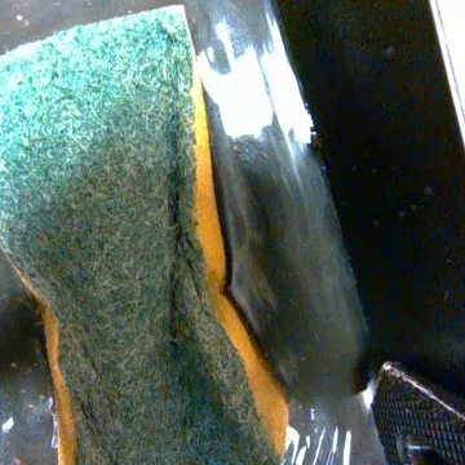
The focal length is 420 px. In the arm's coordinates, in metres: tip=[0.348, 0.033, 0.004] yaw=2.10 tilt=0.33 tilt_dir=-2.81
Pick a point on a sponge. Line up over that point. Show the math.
Sponge: pixel (60, 133)
Where the gripper would land: (171, 384)
Error right in the picture ≈ -0.022 m
Error up in the picture ≈ 0.055 m
Picture right, in the arm's axes = (cos(yaw), sin(yaw)) = (cos(2.10), sin(2.10)) = (-0.505, 0.863)
Picture up, in the arm's axes = (-sin(yaw), cos(yaw)) = (-0.863, -0.505)
Move = error right × picture right + error up × picture up = -0.022 × (-0.505, 0.863) + 0.055 × (-0.863, -0.505) = (-0.036, -0.047) m
New position = tip + move = (0.348, 0.033) + (-0.036, -0.047) = (0.312, -0.014) m
Length of the move = √((-0.036)² + (-0.047)²) = 0.059 m
Already lined up (within 0.02 m)? 0.059 ≥ 0.02, so no
